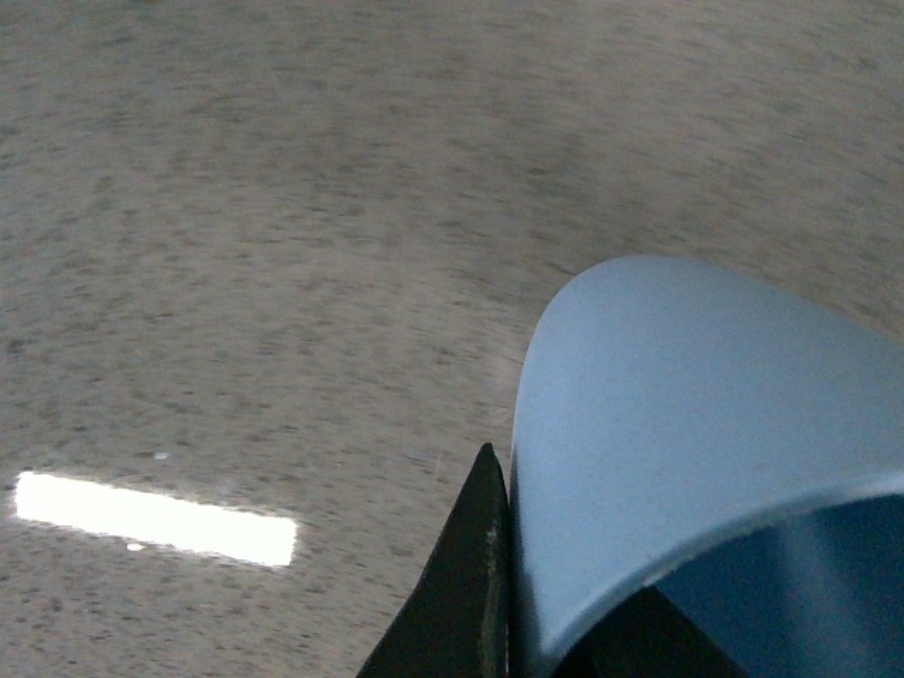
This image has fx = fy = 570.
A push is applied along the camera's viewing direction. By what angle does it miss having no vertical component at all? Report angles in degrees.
86

